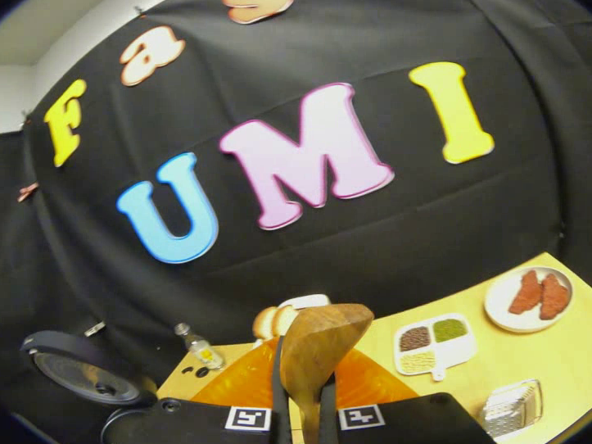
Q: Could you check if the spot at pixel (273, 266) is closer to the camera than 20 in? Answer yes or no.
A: No.
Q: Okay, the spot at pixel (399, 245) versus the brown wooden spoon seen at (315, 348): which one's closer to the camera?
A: brown wooden spoon seen at (315, 348)
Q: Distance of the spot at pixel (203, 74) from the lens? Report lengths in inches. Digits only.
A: 22.3
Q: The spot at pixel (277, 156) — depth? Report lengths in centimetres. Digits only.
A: 61.0
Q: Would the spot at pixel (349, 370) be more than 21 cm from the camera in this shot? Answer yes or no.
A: No.
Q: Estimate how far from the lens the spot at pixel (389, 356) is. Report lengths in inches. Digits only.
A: 18.0
